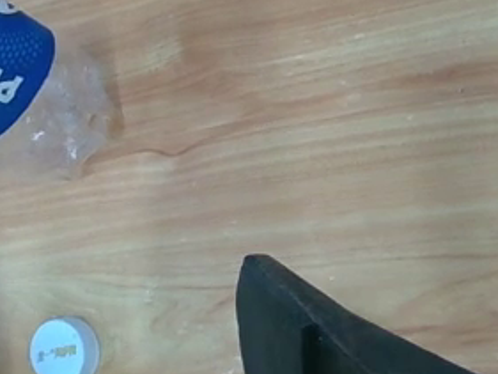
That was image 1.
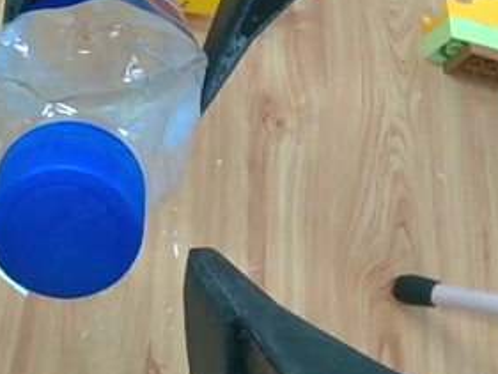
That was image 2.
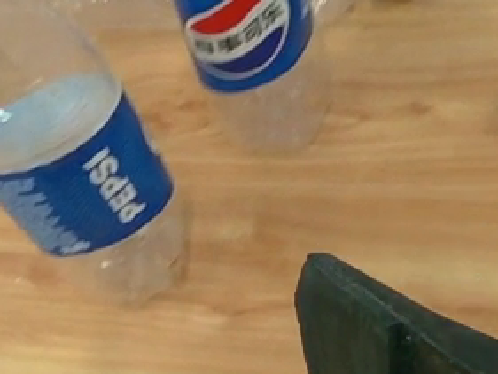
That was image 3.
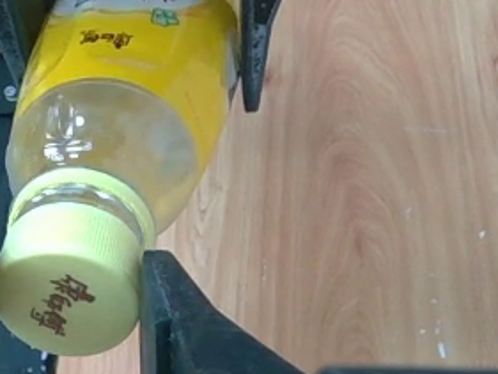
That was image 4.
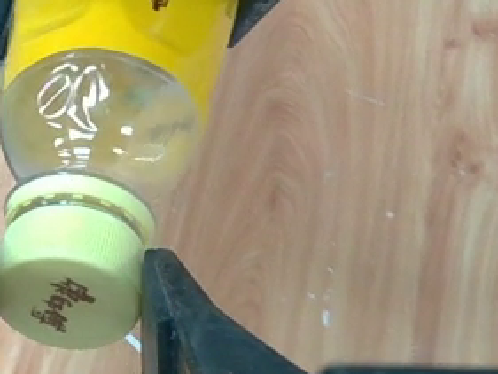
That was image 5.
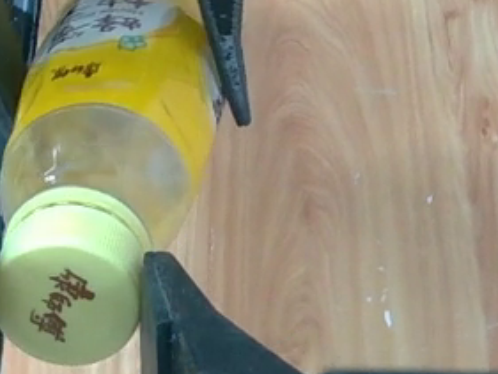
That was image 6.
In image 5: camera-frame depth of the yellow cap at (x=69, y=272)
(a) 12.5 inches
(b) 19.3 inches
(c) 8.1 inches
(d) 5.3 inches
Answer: d
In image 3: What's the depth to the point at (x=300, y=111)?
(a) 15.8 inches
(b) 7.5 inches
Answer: a
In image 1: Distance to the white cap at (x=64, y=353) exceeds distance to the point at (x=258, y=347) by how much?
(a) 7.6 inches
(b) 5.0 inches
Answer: a
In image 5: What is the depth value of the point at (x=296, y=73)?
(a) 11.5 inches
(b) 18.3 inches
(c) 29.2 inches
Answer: b
